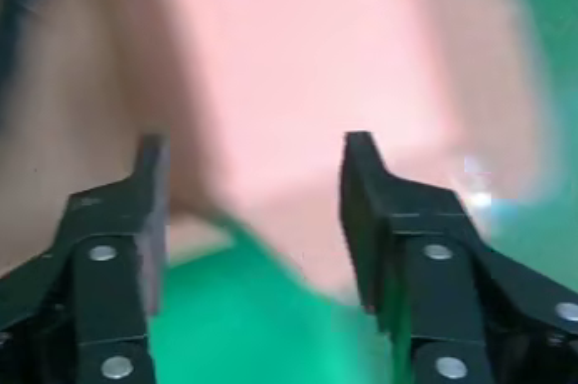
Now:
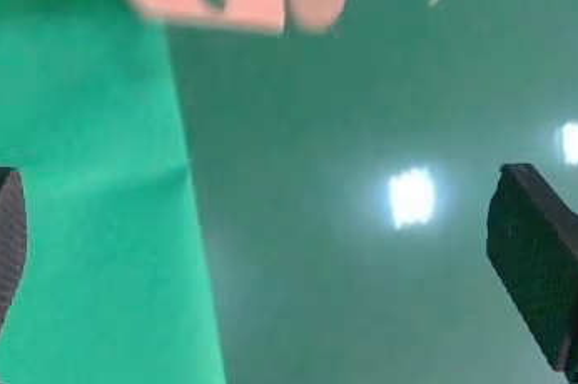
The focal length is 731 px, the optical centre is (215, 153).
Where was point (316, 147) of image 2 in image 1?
hidden
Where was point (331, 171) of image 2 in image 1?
hidden
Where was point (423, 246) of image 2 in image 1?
out of view
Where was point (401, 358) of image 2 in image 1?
out of view
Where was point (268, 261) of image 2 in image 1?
out of view
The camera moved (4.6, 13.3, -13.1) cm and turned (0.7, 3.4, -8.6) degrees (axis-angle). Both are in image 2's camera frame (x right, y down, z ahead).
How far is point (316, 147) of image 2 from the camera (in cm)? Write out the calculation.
Match in image 1: hidden, so can't triangulate
Depth: about 54.3 cm
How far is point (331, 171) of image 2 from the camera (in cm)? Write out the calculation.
Match in image 1: hidden, so can't triangulate
Depth: about 54.9 cm
